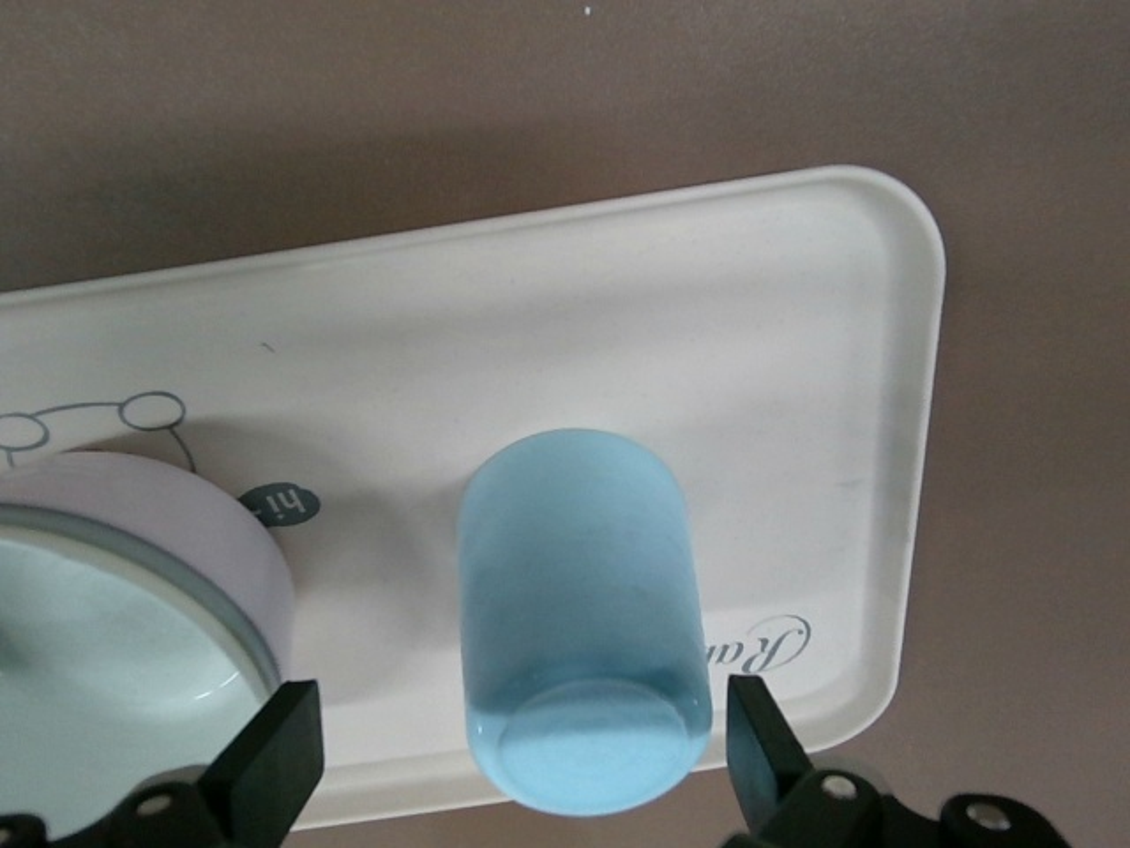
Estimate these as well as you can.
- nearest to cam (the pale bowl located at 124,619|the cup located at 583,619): the cup
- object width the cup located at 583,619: 5.8 cm
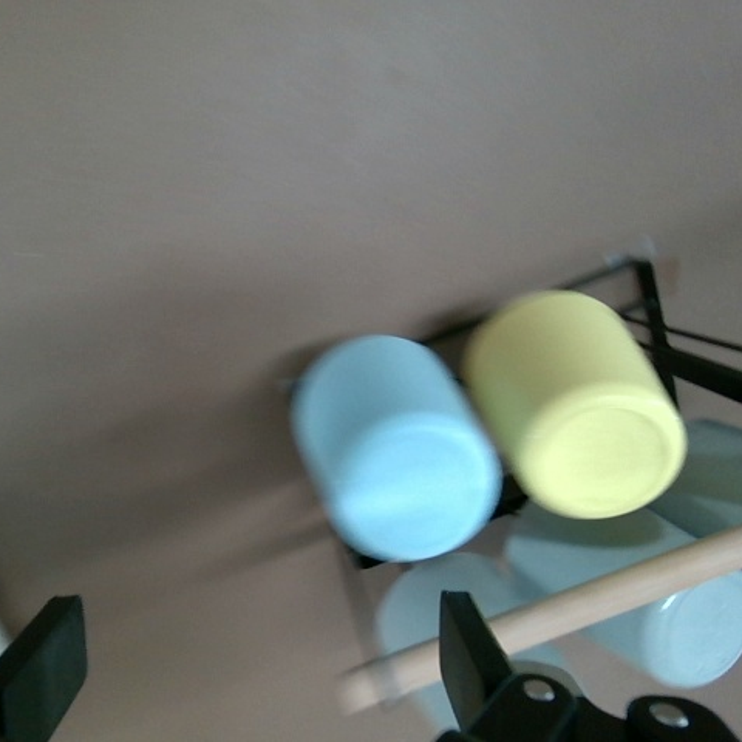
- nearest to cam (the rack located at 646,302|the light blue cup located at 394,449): the light blue cup
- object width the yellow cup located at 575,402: 6.4 cm
